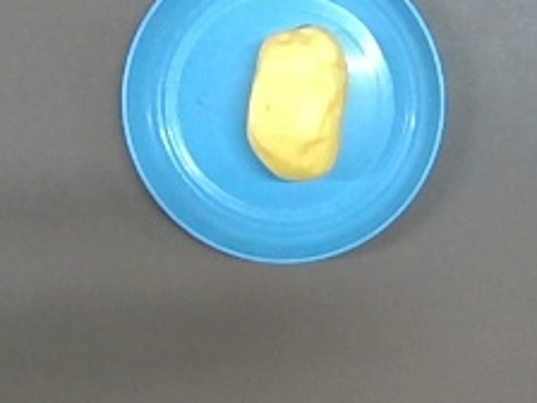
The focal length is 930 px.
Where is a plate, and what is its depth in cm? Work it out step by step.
Position in the image: (190, 73)
Edges: (123, 101), (444, 101)
Span in pixels = 444 - 123 = 321 px
Real span: about 19.7 cm
Distance from the camera = focal length * real span / span in pixels = 930 * 19.7 / 321 = 57.1 cm
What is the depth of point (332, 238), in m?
0.57
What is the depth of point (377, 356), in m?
0.60
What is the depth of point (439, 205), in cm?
59.1
